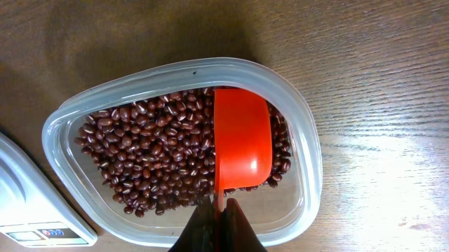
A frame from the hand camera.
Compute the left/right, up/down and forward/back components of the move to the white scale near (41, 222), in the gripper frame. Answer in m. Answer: 0.241 m left, 0.170 m down, 0.144 m forward.
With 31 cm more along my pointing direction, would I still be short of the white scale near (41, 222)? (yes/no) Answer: No.
